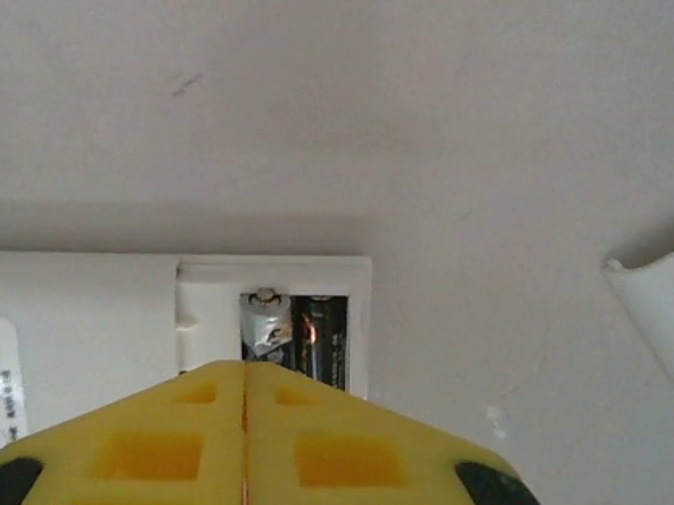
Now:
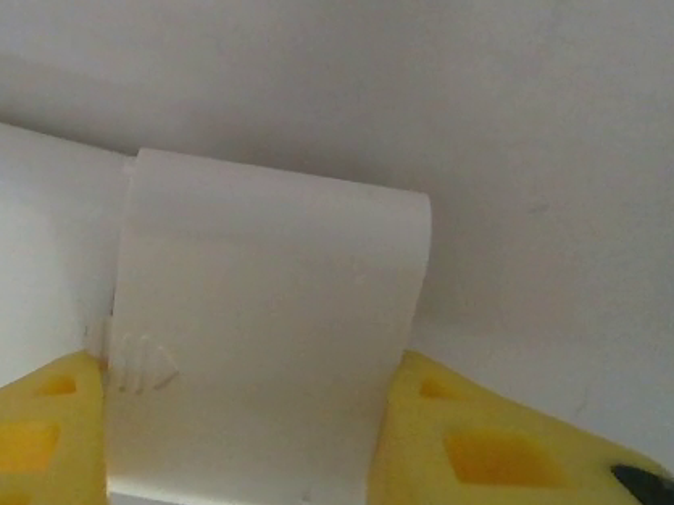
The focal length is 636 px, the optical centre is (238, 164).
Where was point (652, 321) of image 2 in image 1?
[573, 278]
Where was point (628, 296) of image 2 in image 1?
[549, 263]
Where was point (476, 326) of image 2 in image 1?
[449, 315]
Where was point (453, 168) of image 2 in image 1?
[396, 203]
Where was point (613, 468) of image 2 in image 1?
on the gripper
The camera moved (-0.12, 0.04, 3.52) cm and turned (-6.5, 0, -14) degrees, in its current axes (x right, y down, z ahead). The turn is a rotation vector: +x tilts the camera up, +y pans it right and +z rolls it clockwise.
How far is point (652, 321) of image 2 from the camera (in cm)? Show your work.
In image 1: (573, 278)
Lens distortion: small
Corrected for the turn = (573, 278) rotated by (6.5, 0, 14) degrees = (538, 281)
Disparity in x = 538 - 652 = -114 px
Pixels from centre = 538 - 238 = 300 px
Depth = (focal length * move right - pixels from centre * move ahead) / disparity = (636 * (-0.12) - 300 * 3.52) / (-114) = (-76.32 - 1056) / (-114) = -1132.32 / (-114) = 9.9 cm
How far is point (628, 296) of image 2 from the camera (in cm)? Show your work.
In image 1: (549, 263)
Lens distortion: small
Corrected for the turn = (549, 263) rotated by (6.5, 0, 14) degrees = (520, 261)
Disparity in x = 520 - 628 = -108 px
Pixels from centre = 520 - 238 = 282 px
Depth = (focal length * move right - pixels from centre * move ahead) / disparity = (636 * (-0.12) - 282 * 3.52) / (-108) = (-76.32 - 992.64) / (-108) = -1068.96 / (-108) = 9.9 cm
